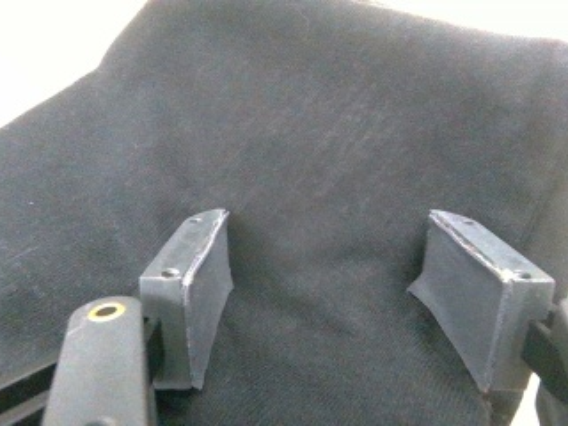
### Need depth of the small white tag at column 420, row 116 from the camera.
Not in this picture.

### Estimate how far from the lens the surface at column 231, row 158 is.
13.0cm.

### depth of the surface at column 414, row 357
9.0cm.

### Find the dark fabric and give the pixel.
column 315, row 114

